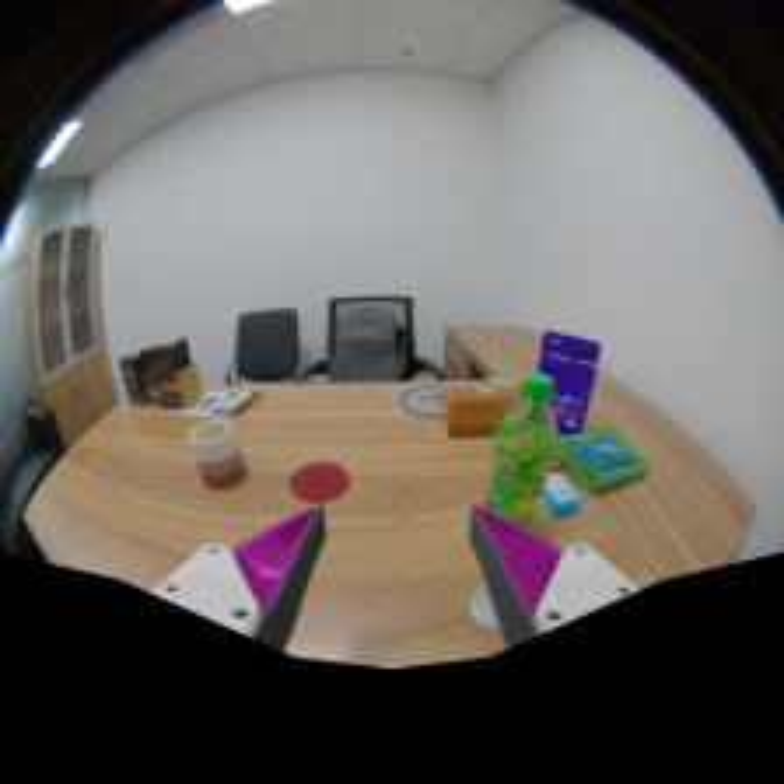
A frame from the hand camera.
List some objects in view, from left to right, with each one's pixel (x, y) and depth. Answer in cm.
- black and brown box: [166, 358], 57.6 cm
- black and brown box: [176, 390], 60.3 cm
- booklet: [211, 404], 65.5 cm
- ceramic cup: [218, 460], 37.5 cm
- black office chair: [267, 348], 152.4 cm
- red round coaster: [327, 481], 42.2 cm
- black office chair: [369, 337], 128.8 cm
- brown wooden box: [470, 411], 51.4 cm
- green plastic bottle: [526, 435], 24.3 cm
- blue and white box: [558, 491], 35.6 cm
- purple pouch: [572, 362], 48.4 cm
- green cloth: [596, 481], 35.8 cm

